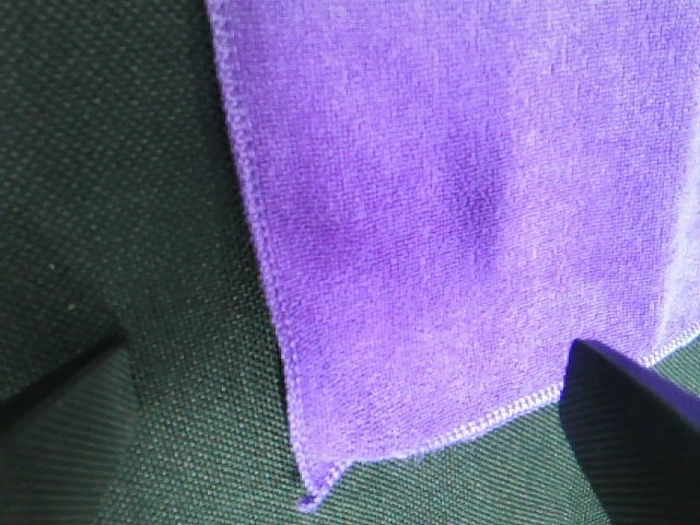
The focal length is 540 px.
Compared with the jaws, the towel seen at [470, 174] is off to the right.
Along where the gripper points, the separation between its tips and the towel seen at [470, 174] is 3.4 centimetres.
